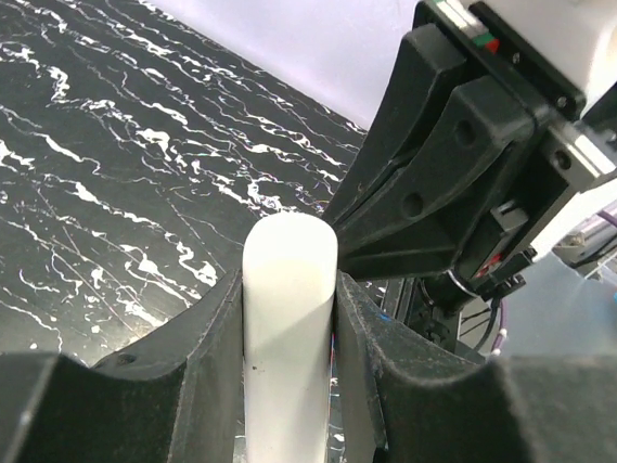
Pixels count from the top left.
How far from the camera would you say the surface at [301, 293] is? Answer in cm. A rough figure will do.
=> 12
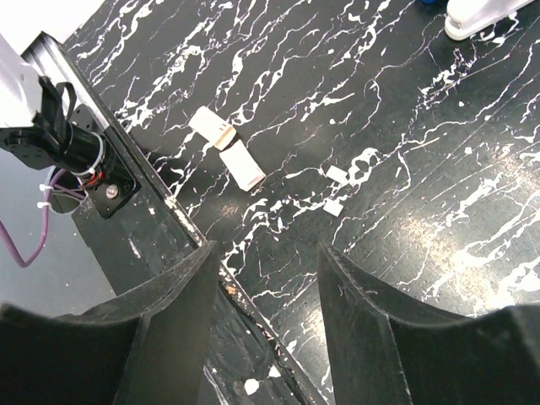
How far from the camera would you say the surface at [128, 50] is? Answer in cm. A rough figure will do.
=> 51
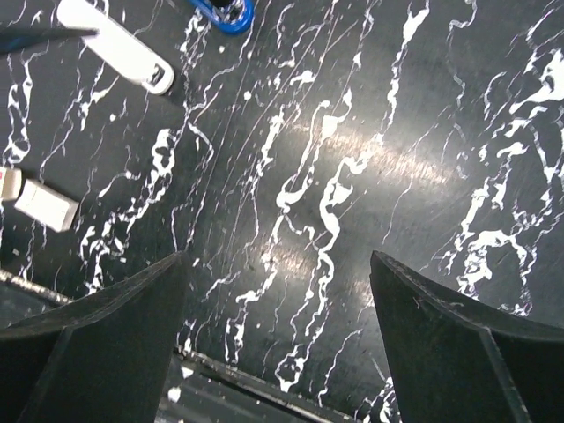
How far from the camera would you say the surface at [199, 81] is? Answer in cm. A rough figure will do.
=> 32
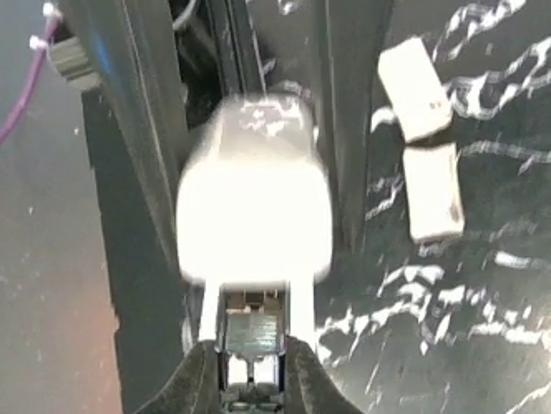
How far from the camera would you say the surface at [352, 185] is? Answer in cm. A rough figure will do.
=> 13
